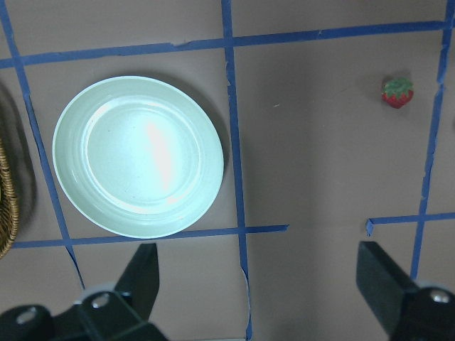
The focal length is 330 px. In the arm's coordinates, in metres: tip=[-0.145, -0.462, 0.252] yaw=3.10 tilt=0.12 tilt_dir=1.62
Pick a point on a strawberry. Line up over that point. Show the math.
Strawberry: at (397, 90)
Going straight down, the gripper lands at: (244, 133)
Offset right in the image ≈ 0.163 m
Offset up in the image ≈ 0.050 m
Image right, in the arm's axes = (cos(yaw), sin(yaw)) = (cos(3.10), sin(3.10)) = (-0.999, 0.042)
Image up, in the arm's axes = (-sin(yaw), cos(yaw)) = (-0.042, -0.999)
Move = offset right * image right + offset up * image up = 0.163 * (-0.999, 0.042) + 0.050 * (-0.042, -0.999) = (-0.165, -0.043) m
Goal = tip + move = (-0.145, -0.462) + (-0.165, -0.043) = (-0.310, -0.505) m
Distance to move = sqrt((-0.165)^2 + (-0.043)^2) = 0.171 m
Lined up before the move (within 0.02 m)? 0.171 >= 0.02, so no
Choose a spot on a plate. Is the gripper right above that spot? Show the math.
Plate: at (138, 153)
Going straight down, the gripper lands at: (244, 133)
Offset right in the image ≈ -0.128 m
Offset up in the image ≈ -0.019 m
Image right, in the arm's axes = (cos(yaw), sin(yaw)) = (cos(3.10), sin(3.10)) = (-0.999, 0.042)
Image up, in the arm's axes = (-sin(yaw), cos(yaw)) = (-0.042, -0.999)
Move = offset right * image right + offset up * image up = -0.128 * (-0.999, 0.042) + (-0.019) * (-0.042, -0.999) = (0.129, 0.014) m
Goal = tip + move = (-0.145, -0.462) + (0.129, 0.014) = (-0.016, -0.448) m
Distance to move = sqrt(0.129^2 + 0.014^2) = 0.130 m
Lined up (within 0.02 m)? 0.130 >= 0.02, so no
